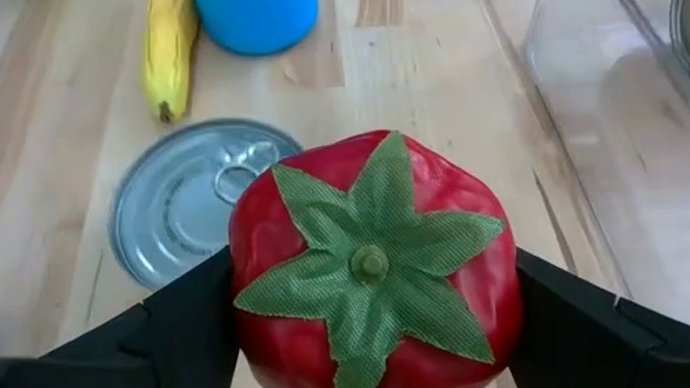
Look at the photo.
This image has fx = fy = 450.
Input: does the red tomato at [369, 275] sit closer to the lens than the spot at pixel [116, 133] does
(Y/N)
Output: Y
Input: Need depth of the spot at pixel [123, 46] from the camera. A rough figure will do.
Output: 27 centimetres
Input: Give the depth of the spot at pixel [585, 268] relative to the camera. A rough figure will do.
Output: 20 centimetres
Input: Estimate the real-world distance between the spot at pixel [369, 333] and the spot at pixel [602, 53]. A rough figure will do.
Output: 26 centimetres
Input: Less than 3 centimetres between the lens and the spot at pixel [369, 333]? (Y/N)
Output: N
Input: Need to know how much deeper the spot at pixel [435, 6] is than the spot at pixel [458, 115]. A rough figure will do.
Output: 5 centimetres
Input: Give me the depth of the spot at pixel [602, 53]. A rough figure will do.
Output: 27 centimetres
